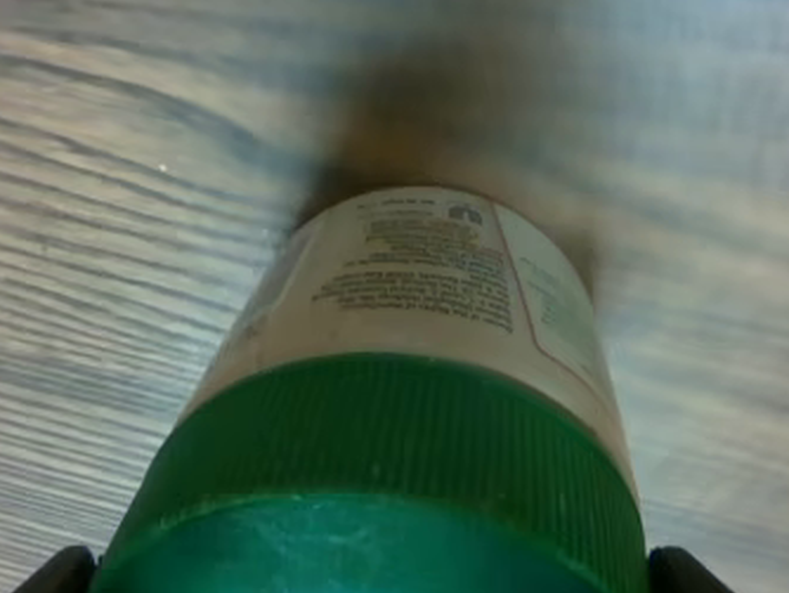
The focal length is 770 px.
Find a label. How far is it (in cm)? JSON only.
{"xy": [421, 275], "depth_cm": 10.2}
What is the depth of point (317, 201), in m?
0.150
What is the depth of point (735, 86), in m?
0.130
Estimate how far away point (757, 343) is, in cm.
15.1
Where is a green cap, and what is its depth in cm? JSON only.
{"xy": [369, 582], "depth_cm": 7.1}
